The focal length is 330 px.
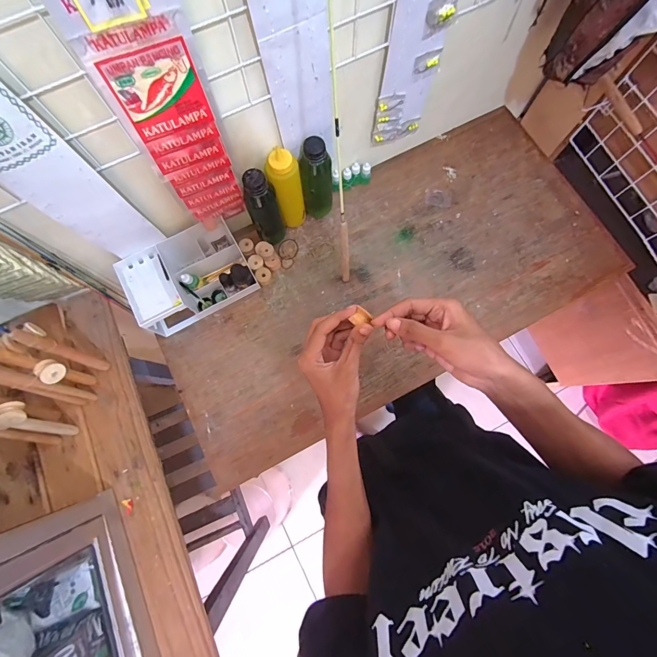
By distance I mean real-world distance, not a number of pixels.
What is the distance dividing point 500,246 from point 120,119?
2.378 ft

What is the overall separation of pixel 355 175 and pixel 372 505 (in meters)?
0.66

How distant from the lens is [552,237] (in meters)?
0.74

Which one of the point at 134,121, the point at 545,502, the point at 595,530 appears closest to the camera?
the point at 595,530

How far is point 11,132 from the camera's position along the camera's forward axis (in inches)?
14.07

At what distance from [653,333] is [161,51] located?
1112 mm

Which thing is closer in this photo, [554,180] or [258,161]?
[258,161]

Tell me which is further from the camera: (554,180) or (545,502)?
(554,180)

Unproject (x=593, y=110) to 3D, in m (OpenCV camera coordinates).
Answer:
(0.564, -0.465, 0.711)

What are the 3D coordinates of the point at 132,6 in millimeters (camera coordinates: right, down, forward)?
(-171, -282, 292)

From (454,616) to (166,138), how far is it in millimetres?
601

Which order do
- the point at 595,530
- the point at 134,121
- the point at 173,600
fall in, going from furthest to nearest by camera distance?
the point at 173,600
the point at 134,121
the point at 595,530

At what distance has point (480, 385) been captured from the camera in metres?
0.35

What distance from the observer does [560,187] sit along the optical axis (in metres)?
0.76

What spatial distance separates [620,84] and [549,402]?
707mm

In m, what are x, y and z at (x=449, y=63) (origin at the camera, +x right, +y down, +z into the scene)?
(0.224, -0.488, 0.615)

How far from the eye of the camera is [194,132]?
463 mm

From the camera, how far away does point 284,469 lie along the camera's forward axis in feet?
4.35

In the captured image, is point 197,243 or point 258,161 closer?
point 258,161

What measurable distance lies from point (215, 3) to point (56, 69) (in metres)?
0.19

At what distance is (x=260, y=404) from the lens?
2.216 feet

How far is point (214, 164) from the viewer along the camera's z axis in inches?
21.06

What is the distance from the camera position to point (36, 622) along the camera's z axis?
468 millimetres
